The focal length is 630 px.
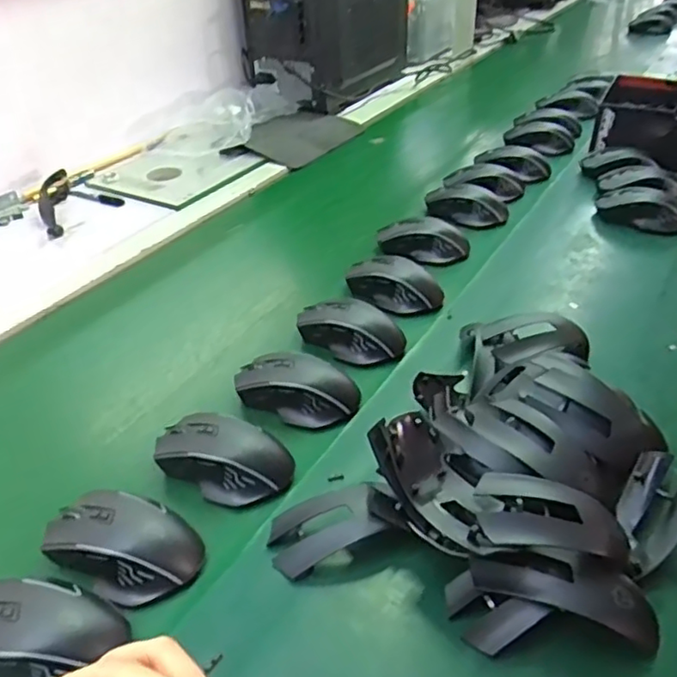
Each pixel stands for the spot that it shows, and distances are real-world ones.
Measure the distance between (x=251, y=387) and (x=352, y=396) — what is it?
0.10 metres

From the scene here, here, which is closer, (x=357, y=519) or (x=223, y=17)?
(x=357, y=519)

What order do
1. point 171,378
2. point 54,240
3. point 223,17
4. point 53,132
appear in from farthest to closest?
point 223,17, point 53,132, point 54,240, point 171,378

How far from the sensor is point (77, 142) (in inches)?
41.82

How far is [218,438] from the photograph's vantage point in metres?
0.51

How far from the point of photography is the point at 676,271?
750 mm

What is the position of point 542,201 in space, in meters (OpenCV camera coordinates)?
(0.289, -0.194, 0.895)

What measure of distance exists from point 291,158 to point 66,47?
0.38m

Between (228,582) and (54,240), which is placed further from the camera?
(54,240)

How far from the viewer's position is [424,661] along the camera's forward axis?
0.40m

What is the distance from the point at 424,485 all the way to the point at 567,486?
9.6cm

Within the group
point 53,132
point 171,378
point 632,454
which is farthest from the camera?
point 53,132

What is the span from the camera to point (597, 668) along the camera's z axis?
37.6cm

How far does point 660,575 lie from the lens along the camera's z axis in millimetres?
424

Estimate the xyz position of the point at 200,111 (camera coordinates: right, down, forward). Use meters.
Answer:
(-0.273, -0.450, 1.253)

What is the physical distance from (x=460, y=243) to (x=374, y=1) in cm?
68.7

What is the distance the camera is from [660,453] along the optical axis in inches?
18.23

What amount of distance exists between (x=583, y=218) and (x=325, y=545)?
63.6cm

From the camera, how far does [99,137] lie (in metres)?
1.10

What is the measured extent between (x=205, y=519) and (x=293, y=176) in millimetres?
692

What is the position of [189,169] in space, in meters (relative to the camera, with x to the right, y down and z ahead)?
(-0.252, -0.285, 1.069)

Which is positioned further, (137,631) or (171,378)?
(171,378)

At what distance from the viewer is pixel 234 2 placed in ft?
3.96
